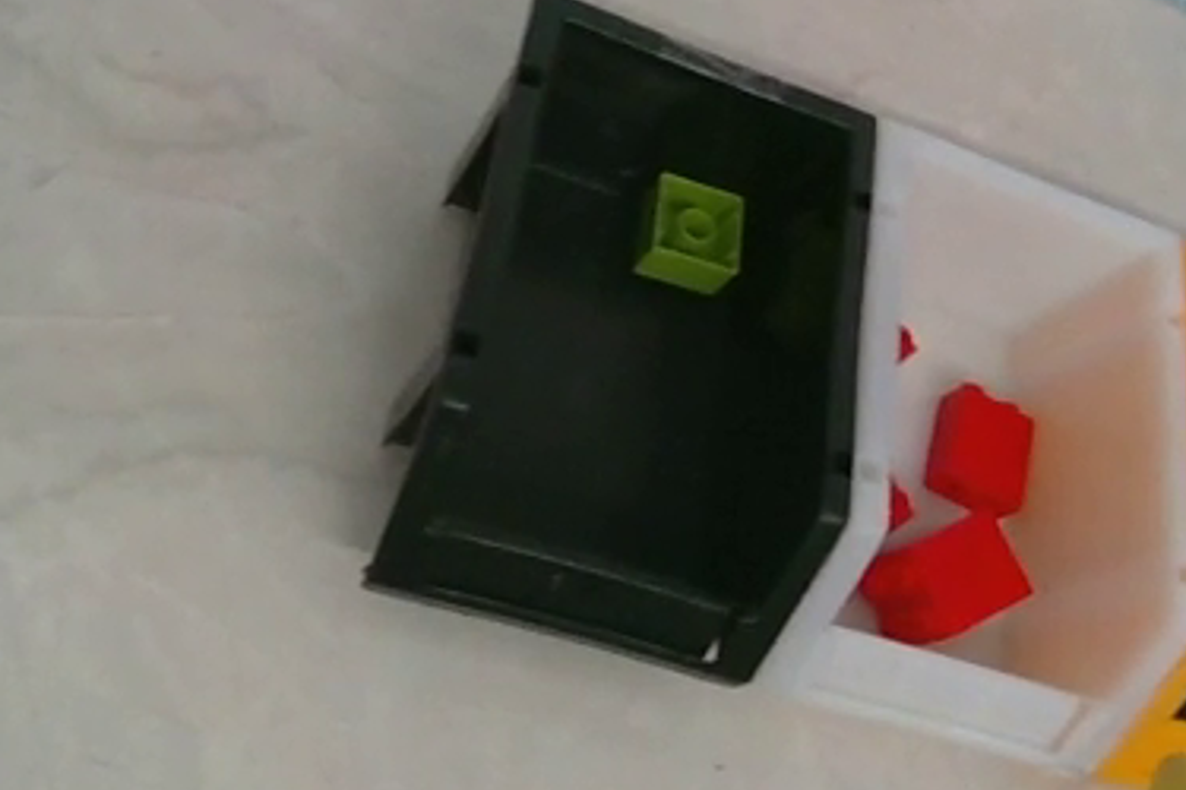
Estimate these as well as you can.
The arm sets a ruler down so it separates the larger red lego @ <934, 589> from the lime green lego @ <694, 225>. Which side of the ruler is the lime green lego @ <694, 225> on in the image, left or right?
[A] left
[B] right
[A] left
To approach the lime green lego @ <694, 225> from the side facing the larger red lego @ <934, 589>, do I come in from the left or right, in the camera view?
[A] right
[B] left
[A] right
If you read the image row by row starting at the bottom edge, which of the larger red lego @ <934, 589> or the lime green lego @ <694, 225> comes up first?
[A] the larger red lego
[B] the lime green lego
[A] the larger red lego
